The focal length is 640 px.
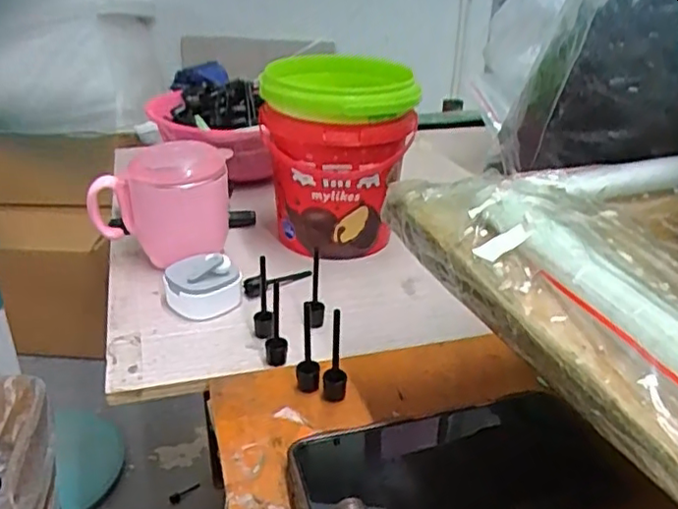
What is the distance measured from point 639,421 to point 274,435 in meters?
0.229

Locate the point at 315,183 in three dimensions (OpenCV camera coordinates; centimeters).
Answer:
(-1.9, -5.8, 52.5)

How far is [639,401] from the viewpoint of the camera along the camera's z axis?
0.200m

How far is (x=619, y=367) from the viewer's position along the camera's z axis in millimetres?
213

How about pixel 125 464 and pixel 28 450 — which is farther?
pixel 125 464

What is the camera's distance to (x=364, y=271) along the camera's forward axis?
1.835 ft

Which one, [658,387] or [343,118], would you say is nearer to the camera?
[658,387]

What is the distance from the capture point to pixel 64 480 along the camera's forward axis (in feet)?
3.934

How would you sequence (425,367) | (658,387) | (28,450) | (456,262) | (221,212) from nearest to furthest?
(658,387) → (456,262) → (425,367) → (221,212) → (28,450)

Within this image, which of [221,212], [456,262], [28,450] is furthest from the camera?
[28,450]

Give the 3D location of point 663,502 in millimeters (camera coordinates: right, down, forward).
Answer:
(164, 125, 323)

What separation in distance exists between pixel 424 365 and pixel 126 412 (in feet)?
3.625

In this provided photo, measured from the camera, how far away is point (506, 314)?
0.259 metres

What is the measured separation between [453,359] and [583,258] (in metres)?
0.192

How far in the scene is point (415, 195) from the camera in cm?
34.2

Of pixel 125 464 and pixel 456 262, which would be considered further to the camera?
pixel 125 464

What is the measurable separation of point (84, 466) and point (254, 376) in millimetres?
962

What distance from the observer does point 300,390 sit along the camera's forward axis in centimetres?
40.6

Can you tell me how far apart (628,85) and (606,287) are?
0.733ft

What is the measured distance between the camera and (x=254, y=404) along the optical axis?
0.399 m

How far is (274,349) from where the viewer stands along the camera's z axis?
1.416 ft

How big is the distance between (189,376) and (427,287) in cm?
21.2

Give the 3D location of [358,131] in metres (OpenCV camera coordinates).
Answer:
(0.015, -0.096, 0.500)
